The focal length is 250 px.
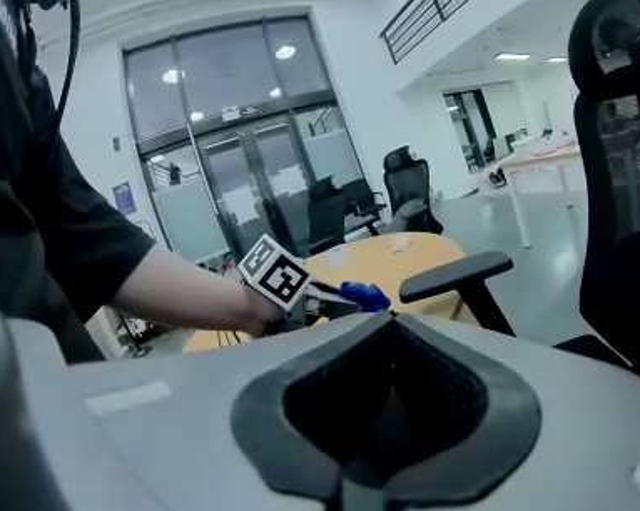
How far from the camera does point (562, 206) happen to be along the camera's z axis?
6.143 feet

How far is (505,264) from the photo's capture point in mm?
414

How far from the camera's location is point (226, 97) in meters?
3.81

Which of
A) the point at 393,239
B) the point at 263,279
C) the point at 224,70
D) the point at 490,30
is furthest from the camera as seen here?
the point at 224,70

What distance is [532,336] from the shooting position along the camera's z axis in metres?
1.03

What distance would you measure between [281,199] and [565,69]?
22.747ft

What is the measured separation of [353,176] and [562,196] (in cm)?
346.2

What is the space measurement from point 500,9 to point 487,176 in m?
3.52

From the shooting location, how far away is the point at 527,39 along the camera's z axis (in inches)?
87.28

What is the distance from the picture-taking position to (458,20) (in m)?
2.14

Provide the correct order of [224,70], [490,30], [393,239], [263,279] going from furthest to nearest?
1. [224,70]
2. [490,30]
3. [393,239]
4. [263,279]

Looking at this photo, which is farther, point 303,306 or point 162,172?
point 162,172

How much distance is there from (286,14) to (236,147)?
108.78 inches

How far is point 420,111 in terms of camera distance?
424.2cm

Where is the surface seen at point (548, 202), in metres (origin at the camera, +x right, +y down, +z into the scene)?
(2.638, -0.487, 2.122)

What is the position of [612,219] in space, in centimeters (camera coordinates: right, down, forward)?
(48.6, -2.7, 24.6)

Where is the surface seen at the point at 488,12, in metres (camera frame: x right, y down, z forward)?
(1.919, -2.966, 1.691)

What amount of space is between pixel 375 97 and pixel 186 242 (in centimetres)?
417.4

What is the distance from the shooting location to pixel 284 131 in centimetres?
412.1

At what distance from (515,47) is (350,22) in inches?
129.14

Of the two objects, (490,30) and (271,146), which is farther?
(271,146)

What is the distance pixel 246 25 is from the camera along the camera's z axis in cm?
355.5

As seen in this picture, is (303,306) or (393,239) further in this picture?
(393,239)
